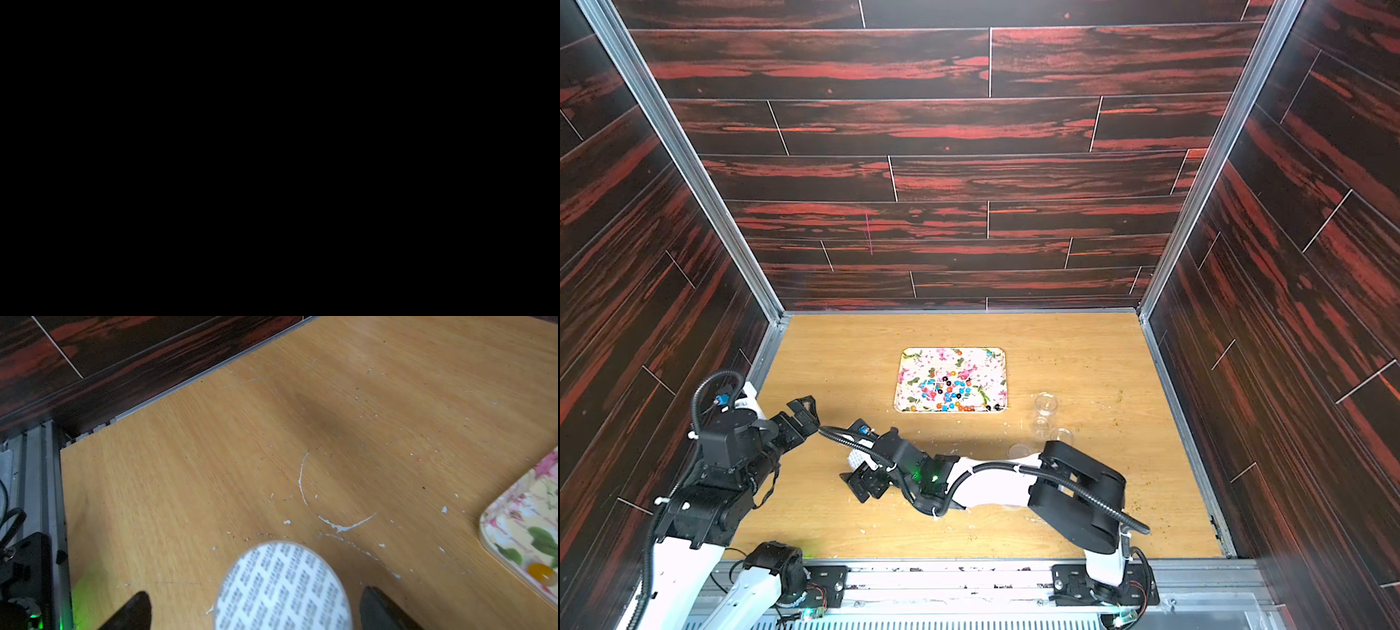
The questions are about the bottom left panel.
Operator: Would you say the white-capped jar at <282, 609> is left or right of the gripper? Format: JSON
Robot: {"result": "right"}
